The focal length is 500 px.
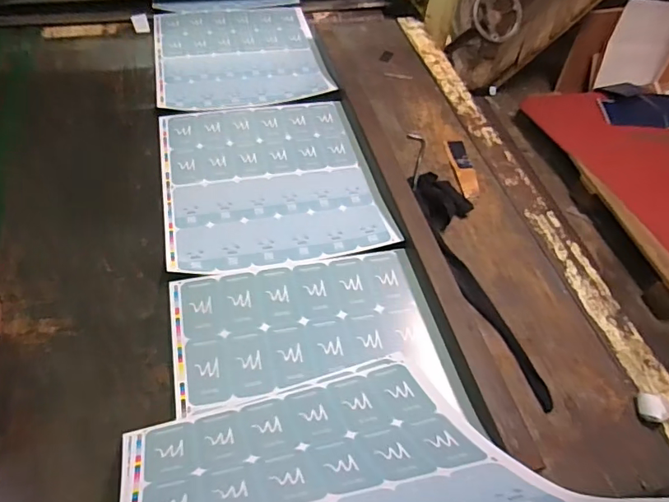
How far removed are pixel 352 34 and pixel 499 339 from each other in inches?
32.00

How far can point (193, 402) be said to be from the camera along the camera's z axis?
60.8 cm

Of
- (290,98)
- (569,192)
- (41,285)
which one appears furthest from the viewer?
(569,192)

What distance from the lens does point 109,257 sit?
0.730m

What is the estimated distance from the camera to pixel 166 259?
0.732m

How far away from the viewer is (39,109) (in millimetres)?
894

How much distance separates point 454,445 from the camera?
1.710 ft

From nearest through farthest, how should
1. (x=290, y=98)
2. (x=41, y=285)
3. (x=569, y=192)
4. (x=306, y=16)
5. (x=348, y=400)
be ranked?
(x=348, y=400) → (x=41, y=285) → (x=290, y=98) → (x=306, y=16) → (x=569, y=192)

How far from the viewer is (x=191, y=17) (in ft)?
3.879

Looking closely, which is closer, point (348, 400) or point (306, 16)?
point (348, 400)

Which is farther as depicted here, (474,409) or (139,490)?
(474,409)

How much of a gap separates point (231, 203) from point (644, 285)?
1.578 metres

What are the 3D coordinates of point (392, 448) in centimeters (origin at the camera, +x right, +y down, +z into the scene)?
(6.0, 20.4, 52.2)

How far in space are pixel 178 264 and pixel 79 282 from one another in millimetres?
141

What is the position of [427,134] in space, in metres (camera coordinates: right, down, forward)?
(0.179, -0.226, 0.988)

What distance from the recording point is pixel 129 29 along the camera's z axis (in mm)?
1141

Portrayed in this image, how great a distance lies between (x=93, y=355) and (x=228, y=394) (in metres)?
0.186

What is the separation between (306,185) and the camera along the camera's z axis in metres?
0.863

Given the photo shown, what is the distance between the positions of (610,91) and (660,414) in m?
2.065

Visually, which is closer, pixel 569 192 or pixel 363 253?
pixel 363 253

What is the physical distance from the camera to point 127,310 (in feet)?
2.237

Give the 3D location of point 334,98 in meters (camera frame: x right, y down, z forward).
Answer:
(-0.001, -0.309, 1.019)

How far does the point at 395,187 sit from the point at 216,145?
1.110ft
